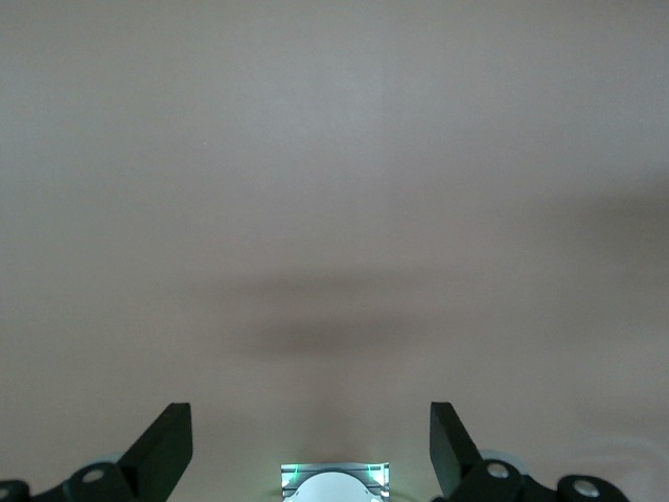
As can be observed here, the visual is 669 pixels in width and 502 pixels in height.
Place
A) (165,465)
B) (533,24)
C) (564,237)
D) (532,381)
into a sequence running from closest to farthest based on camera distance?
(165,465)
(533,24)
(564,237)
(532,381)

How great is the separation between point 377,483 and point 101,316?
1.870 ft

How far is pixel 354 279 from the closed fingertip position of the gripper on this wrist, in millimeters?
497

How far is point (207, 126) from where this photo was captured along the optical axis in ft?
1.994

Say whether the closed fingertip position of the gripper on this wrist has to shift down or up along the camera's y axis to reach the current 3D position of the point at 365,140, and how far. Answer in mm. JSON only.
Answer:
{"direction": "up", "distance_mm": 237}

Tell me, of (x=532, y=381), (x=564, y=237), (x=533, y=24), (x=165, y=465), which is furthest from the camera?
(x=532, y=381)

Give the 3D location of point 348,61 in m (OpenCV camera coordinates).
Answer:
(0.016, -0.284, 0.590)

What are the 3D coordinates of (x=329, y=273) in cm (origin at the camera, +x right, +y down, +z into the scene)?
(-1.3, 2.9, 65.7)

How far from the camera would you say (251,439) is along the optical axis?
0.721 meters

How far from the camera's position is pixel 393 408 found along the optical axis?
0.710 meters

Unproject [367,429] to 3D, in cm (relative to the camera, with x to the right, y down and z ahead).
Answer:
(5.3, 30.9, 71.8)

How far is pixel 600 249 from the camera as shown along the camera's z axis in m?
0.652

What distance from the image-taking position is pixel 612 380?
27.54 inches

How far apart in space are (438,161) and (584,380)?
0.461 meters

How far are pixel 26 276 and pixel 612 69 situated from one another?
3.172 feet

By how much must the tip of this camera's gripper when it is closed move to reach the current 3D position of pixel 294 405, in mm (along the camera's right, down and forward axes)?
(-66, 199, 543)

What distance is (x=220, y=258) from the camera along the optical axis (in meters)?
0.651

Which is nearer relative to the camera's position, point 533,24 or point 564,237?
point 533,24

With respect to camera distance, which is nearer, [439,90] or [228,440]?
[439,90]

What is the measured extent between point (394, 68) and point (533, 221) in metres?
0.321

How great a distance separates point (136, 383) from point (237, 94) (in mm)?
510

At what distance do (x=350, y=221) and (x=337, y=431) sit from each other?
14.80 inches

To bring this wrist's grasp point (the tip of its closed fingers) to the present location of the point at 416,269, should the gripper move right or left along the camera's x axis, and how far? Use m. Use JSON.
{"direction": "right", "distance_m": 0.138}

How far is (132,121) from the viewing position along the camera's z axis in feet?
1.989

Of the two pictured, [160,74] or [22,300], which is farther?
[22,300]

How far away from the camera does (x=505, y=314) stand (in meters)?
0.674

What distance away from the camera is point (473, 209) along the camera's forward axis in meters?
0.638
